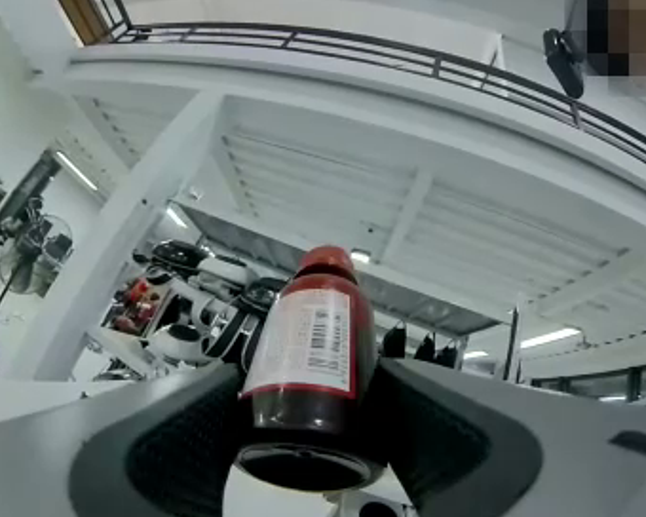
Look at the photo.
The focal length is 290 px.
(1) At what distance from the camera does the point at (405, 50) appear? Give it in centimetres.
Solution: 206cm
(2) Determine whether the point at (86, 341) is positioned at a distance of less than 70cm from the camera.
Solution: no
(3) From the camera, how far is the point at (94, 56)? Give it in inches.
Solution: 77in
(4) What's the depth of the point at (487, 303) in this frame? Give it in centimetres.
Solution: 357cm
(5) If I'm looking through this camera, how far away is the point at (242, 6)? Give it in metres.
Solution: 3.11m
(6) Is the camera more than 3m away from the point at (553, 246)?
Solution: no
